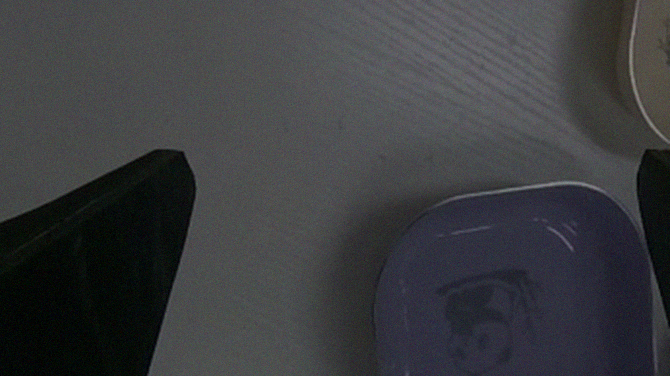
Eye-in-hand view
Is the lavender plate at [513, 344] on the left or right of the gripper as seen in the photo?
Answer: right
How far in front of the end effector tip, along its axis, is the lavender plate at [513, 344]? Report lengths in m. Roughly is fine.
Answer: approximately 0.06 m
